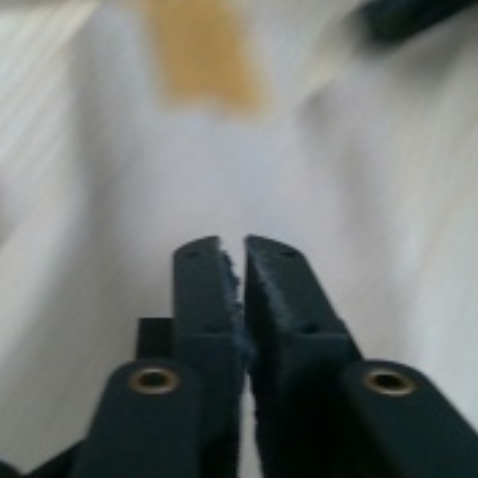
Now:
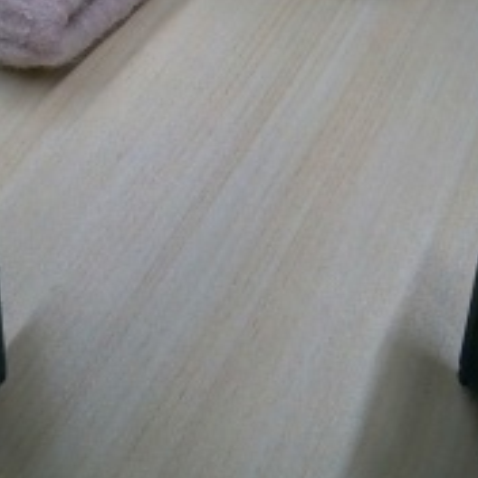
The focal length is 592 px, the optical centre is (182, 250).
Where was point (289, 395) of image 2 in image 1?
out of view
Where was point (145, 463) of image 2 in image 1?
out of view
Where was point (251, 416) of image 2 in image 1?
out of view
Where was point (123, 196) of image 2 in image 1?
out of view
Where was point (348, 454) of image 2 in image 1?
out of view
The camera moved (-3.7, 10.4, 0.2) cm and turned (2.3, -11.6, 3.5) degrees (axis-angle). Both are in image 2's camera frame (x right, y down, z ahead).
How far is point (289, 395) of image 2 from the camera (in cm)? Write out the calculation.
Same point in image 1: out of view, so can't triangulate
Depth by eye: about 10.2 cm
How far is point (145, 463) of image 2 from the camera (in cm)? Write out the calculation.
Same point in image 1: out of view, so can't triangulate
Depth by eye: about 9.6 cm
